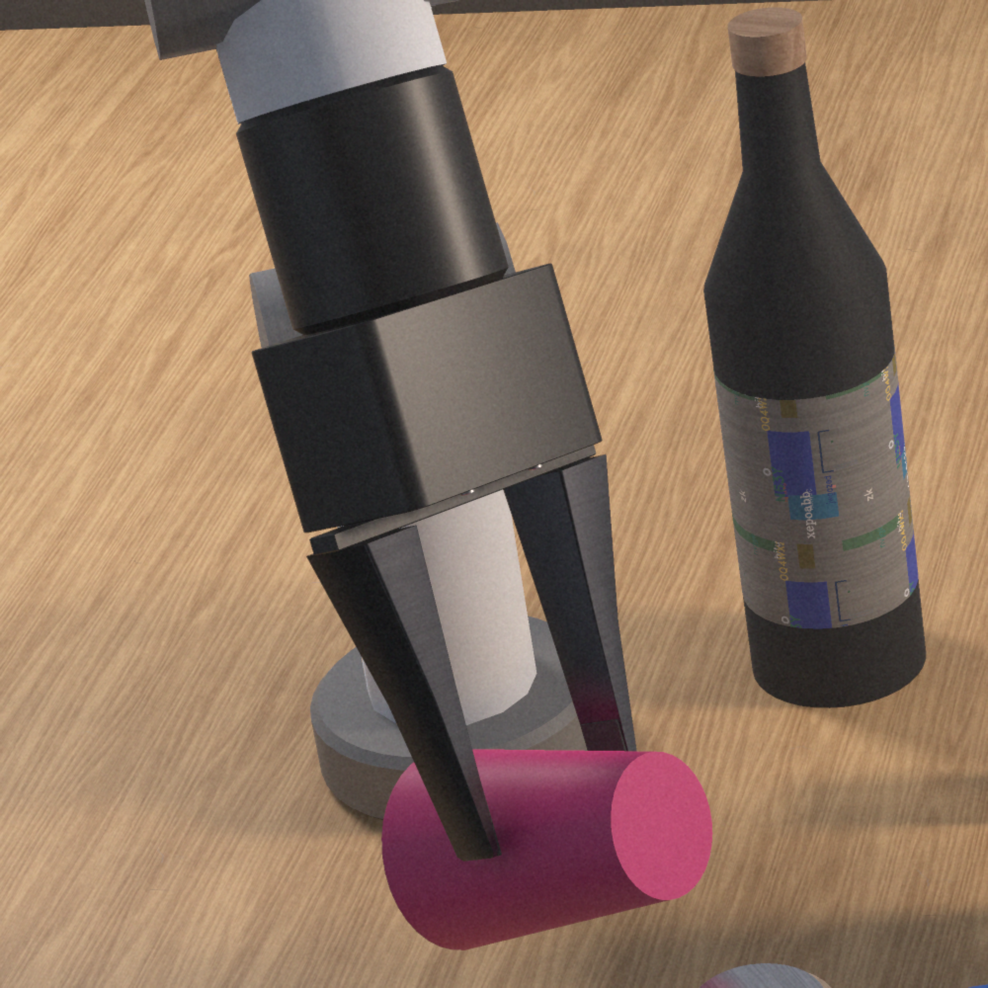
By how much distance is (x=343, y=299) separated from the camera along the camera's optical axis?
124.1 centimetres

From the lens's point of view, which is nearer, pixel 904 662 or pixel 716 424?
pixel 904 662

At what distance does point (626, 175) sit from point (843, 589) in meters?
0.591

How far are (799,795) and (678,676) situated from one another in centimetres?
11.5

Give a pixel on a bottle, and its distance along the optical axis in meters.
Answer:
(809, 402), 1.566 meters

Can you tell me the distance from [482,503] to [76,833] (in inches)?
9.26

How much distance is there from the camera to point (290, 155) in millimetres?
1239

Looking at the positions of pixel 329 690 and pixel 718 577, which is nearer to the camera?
pixel 329 690

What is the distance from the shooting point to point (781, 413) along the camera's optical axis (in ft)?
5.153

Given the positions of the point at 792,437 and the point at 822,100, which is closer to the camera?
the point at 792,437

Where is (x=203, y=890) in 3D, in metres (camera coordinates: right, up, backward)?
(-0.120, -0.164, -1.584)

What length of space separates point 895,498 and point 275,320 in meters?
0.280

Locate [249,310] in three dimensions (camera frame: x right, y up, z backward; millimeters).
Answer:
(-132, 99, -2068)

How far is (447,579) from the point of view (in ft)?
5.144

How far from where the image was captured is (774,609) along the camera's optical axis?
5.329 ft

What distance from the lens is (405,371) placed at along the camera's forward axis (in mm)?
1229

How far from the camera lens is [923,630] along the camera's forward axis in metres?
1.656

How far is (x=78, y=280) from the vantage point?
2.134 meters
